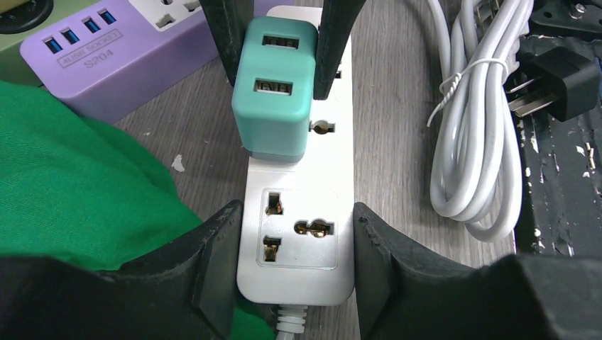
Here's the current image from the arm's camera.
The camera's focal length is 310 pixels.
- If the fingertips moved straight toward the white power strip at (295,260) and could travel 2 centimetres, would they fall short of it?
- Yes
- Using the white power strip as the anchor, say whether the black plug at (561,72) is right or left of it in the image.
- Right
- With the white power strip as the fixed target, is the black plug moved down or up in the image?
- Down
